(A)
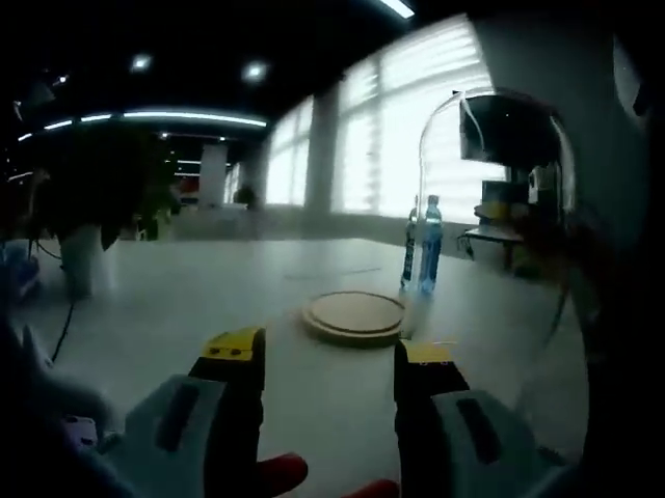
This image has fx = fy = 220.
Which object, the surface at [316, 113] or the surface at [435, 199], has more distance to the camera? I think the surface at [316, 113].
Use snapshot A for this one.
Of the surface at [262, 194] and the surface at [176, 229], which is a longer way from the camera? My answer is the surface at [262, 194].
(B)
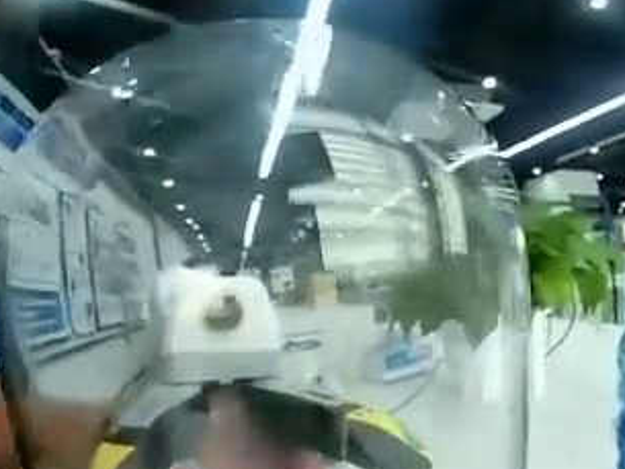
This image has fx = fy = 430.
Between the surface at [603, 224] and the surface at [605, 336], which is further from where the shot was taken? Probably the surface at [603, 224].
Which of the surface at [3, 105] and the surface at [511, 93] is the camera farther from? The more distant is the surface at [511, 93].
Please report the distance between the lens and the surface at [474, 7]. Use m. I'd estimate 2.642m.
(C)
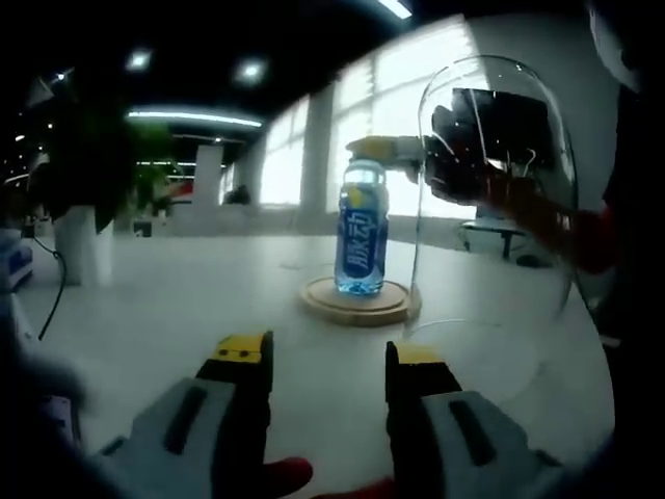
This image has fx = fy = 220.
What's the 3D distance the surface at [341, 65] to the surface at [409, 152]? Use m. The distance is about 3.043m.
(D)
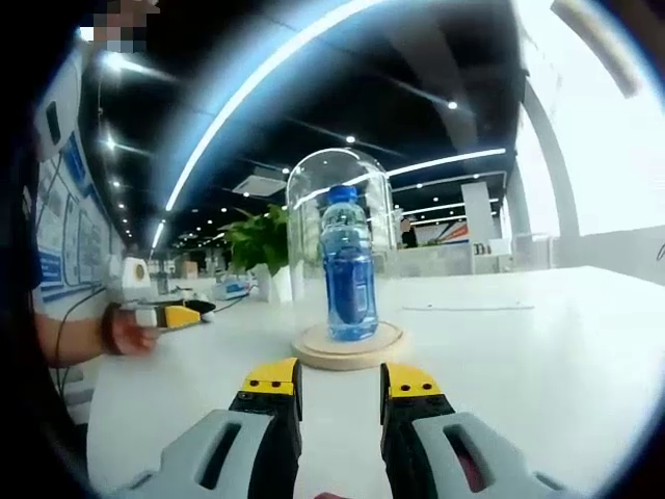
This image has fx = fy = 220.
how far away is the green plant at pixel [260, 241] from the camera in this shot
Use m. That's 0.611m.
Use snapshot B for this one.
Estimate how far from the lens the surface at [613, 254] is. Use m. Somewhere near 0.506m.
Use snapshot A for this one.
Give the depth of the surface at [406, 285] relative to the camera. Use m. Somewhere near 0.484m.
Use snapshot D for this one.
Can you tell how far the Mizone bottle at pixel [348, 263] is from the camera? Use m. The depth is 0.272m.
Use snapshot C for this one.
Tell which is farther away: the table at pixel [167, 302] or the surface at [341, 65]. The surface at [341, 65], I'd say.
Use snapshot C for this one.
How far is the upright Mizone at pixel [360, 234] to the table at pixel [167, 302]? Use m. 0.286m or so.
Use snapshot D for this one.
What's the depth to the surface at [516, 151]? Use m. Its depth is about 2.789m.
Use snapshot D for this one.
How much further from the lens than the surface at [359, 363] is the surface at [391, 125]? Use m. It's 2.545m deeper.
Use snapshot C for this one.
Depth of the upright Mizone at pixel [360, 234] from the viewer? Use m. I'd say 0.280m.
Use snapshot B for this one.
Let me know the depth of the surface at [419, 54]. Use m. The surface at [419, 54] sits about 3.262m away.
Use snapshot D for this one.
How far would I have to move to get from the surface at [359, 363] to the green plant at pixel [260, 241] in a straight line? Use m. Around 0.491m, point to point.
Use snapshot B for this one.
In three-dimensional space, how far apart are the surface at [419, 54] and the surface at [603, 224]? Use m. Best guess: 2.271m.
